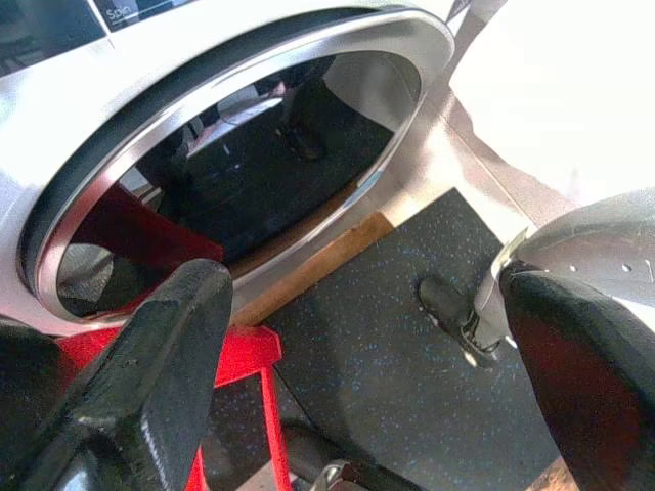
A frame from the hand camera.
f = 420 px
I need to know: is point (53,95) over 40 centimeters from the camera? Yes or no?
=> no
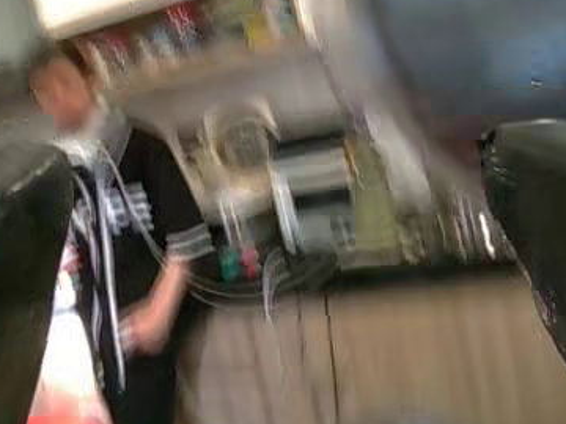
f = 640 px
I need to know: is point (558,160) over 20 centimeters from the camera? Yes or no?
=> no
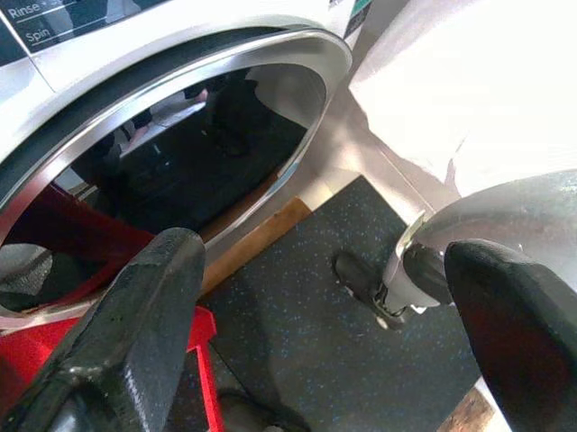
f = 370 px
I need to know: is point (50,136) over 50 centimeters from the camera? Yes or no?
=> no
